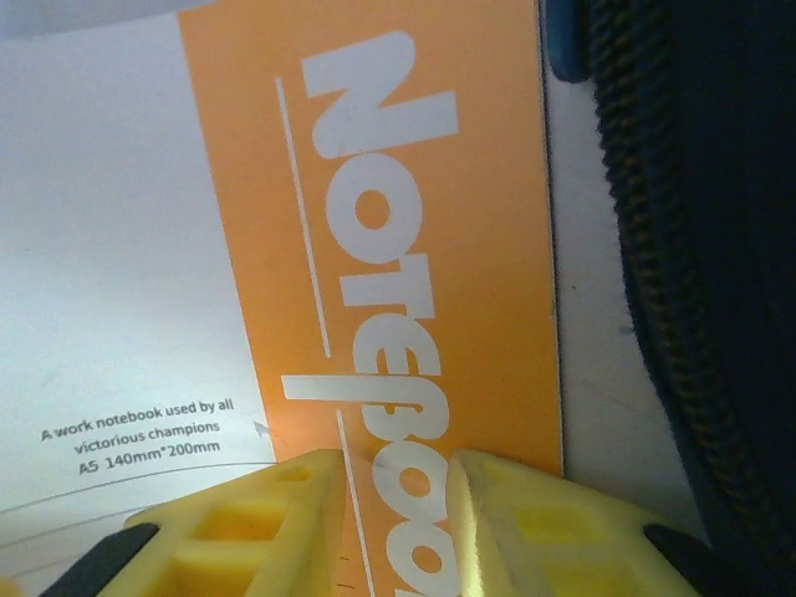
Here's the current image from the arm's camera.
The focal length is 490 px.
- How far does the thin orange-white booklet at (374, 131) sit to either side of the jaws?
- Roughly 0.5 centimetres to the left for the thin orange-white booklet at (374, 131).
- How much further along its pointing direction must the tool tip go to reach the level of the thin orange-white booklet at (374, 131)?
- Approx. 1.4 centimetres.
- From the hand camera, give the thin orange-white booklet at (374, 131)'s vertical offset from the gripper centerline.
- Looks like 6.1 centimetres up.
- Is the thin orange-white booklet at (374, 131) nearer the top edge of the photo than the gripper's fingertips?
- Yes.
